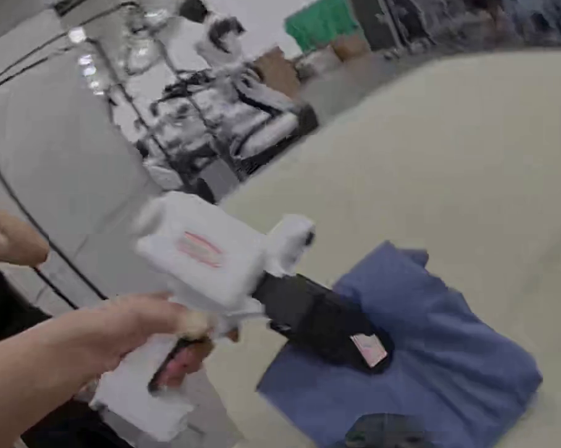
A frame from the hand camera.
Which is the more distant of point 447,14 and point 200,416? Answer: point 447,14
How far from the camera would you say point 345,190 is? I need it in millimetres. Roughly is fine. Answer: 773 millimeters
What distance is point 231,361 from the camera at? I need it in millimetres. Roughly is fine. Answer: 517 millimeters
